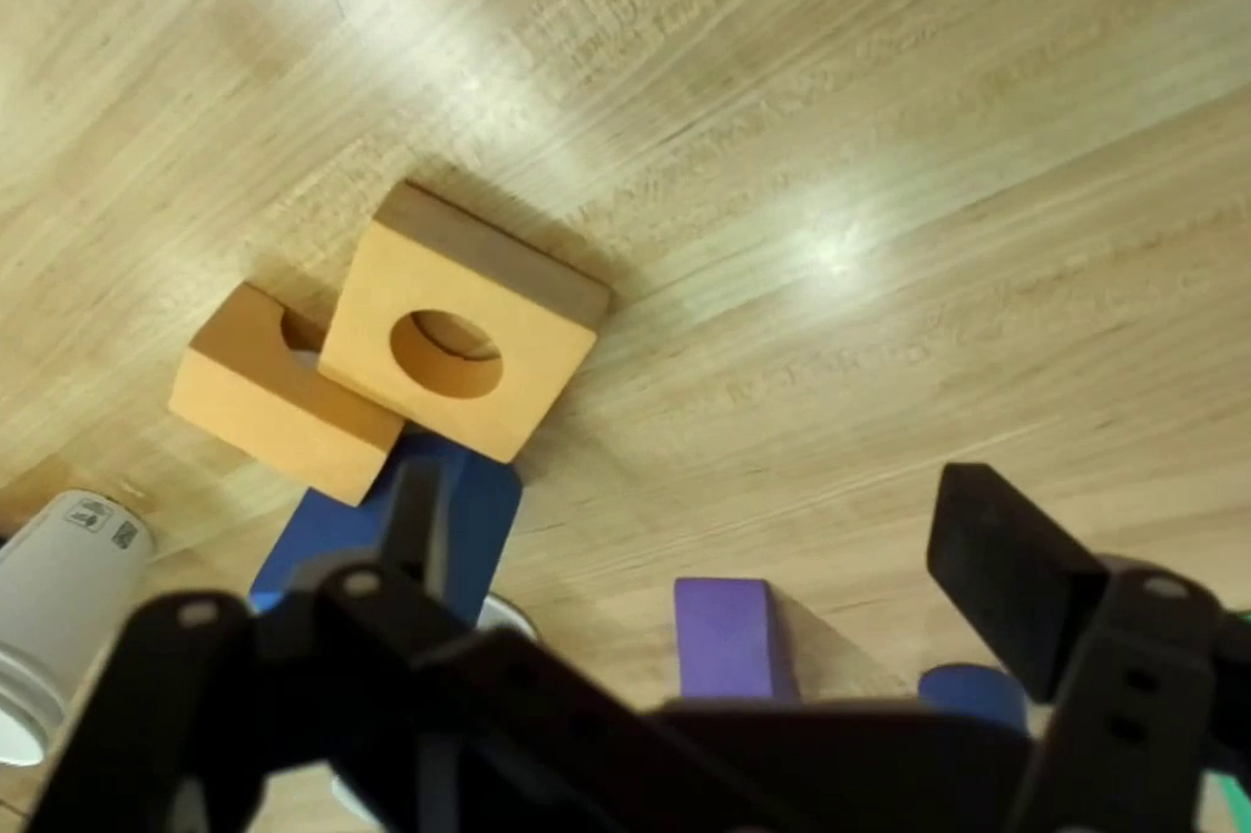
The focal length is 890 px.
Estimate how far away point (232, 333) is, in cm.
30.3
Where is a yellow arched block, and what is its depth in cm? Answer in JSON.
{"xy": [284, 401], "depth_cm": 29.8}
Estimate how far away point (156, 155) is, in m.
0.29
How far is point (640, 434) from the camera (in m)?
0.32
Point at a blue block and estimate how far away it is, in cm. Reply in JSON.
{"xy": [482, 498], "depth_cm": 32.7}
